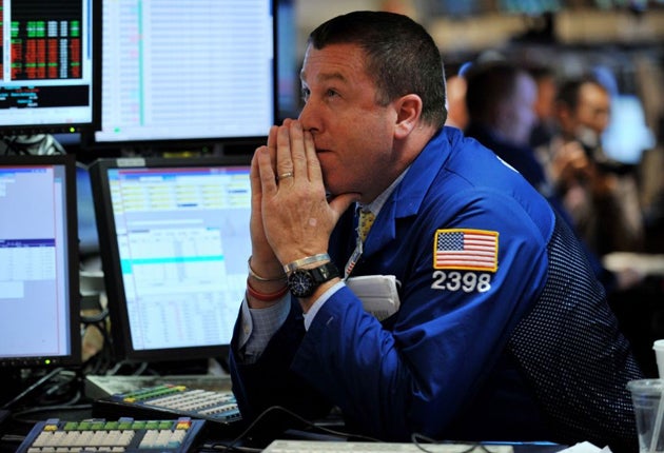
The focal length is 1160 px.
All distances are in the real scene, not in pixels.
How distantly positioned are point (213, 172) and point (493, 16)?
10.1 metres

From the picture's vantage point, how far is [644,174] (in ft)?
33.2

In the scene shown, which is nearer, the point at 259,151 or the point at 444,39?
the point at 259,151

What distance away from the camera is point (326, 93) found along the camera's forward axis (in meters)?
2.30

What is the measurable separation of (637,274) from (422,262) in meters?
4.26

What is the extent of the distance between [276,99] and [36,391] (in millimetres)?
937

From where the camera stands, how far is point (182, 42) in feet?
9.57

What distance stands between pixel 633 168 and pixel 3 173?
7808 mm

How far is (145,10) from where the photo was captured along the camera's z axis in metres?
2.87

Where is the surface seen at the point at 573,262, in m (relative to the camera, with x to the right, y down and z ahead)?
(0.48, 0.07, 2.31)

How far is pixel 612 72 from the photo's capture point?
11617 millimetres

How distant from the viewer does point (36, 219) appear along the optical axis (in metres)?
2.60

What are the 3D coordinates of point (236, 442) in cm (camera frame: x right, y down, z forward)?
(-19, 42, 226)

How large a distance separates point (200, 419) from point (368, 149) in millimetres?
621

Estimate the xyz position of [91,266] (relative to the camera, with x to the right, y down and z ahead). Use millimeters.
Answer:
(-681, 112, 3291)

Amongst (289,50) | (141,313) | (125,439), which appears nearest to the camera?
(125,439)

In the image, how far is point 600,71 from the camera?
1132 centimetres

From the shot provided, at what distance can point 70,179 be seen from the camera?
2.61m

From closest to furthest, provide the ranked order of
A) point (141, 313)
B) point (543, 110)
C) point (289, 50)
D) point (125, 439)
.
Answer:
1. point (125, 439)
2. point (141, 313)
3. point (289, 50)
4. point (543, 110)

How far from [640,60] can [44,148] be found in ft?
30.7

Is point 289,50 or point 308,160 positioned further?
point 289,50

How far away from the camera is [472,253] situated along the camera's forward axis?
2.12 metres

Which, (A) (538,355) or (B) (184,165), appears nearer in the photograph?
(A) (538,355)
